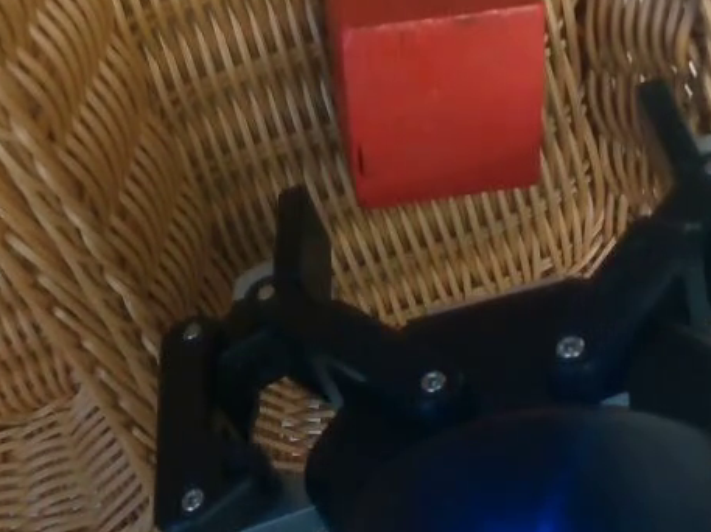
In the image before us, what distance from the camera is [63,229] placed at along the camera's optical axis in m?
0.250

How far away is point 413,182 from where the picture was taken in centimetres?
25.7

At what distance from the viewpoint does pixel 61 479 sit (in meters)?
0.346

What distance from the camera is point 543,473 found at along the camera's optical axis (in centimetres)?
11.3

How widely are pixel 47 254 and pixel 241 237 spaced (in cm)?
7.7

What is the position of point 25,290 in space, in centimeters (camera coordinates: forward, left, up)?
(25.9, 9.0, -0.7)

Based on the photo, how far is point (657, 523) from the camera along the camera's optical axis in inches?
4.16

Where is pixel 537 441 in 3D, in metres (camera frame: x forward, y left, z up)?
(0.117, -0.023, -0.022)

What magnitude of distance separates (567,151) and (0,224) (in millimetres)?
175

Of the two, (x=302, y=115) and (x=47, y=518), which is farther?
(x=47, y=518)

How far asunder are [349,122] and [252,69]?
55 mm

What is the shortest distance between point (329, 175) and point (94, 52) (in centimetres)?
8.3

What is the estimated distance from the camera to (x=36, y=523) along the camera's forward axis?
1.112 ft

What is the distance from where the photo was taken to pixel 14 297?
32.4cm

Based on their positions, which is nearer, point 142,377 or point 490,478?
point 490,478

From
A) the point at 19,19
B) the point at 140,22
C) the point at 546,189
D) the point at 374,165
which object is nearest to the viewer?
the point at 19,19

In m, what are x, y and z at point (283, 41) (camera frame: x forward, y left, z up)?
(0.284, 0.021, 0.067)

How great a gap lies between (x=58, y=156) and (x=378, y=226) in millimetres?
115

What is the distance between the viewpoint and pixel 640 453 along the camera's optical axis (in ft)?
0.373

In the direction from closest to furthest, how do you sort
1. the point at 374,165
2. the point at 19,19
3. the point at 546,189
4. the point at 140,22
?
the point at 19,19 < the point at 374,165 < the point at 140,22 < the point at 546,189

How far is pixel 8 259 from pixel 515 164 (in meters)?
0.138

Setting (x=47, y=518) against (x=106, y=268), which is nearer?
(x=106, y=268)

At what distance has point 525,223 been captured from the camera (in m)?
0.324
